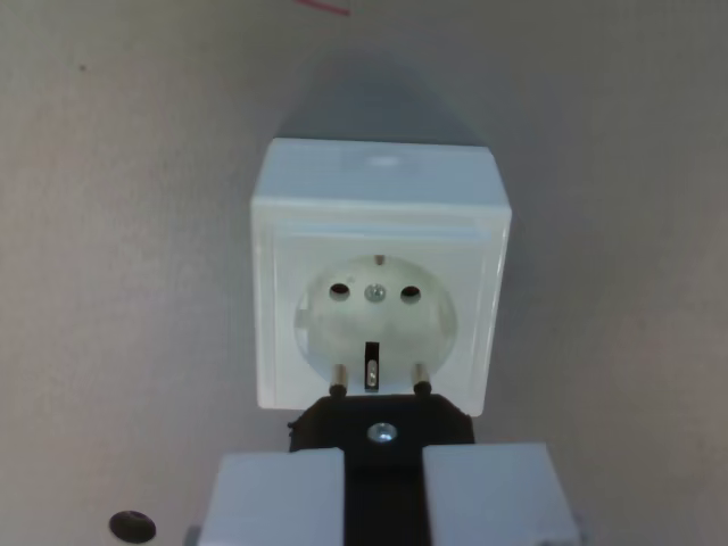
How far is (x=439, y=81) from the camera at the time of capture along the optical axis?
7.31 inches

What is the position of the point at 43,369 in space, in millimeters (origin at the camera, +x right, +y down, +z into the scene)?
(-109, 30, 234)

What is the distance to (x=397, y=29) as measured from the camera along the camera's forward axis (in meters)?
0.180

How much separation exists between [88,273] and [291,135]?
80mm

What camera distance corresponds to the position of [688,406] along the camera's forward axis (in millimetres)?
236

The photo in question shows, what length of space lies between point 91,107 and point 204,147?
32 mm

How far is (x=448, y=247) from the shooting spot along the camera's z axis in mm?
153

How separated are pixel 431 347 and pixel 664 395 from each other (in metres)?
0.104

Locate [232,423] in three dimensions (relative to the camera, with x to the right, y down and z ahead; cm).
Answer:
(-4.8, 5.1, 24.3)

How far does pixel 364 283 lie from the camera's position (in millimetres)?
176

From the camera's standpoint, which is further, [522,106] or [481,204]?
[522,106]

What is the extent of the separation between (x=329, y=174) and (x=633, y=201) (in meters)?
0.093

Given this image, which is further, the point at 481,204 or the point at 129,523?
the point at 129,523

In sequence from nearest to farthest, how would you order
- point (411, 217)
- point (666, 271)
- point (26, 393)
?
point (411, 217) < point (666, 271) < point (26, 393)

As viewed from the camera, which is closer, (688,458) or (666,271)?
(666,271)

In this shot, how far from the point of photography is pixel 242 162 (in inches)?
7.79

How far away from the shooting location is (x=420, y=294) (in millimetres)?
179

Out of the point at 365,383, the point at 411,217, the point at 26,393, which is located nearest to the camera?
the point at 411,217

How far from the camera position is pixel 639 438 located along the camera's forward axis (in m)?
0.243

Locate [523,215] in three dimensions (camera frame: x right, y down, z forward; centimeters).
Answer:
(4.6, -1.9, 20.4)

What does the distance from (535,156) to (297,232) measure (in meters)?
0.080

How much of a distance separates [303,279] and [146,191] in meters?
0.072

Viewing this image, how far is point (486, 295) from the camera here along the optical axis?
0.159m
